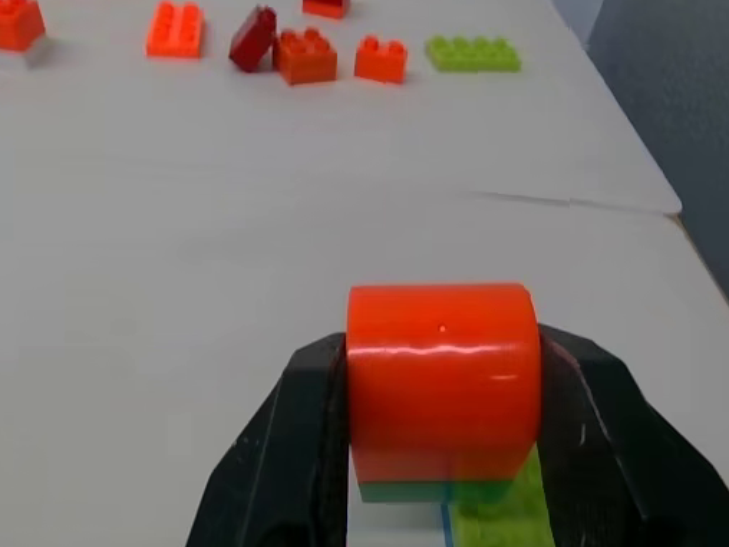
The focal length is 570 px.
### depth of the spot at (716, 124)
Roughly 22.1 in

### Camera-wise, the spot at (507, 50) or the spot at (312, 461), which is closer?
The spot at (312, 461)

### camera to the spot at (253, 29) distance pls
Roughly 13.9 in

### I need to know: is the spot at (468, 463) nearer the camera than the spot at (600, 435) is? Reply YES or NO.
NO

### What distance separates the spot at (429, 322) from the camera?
Roughly 3.6 in

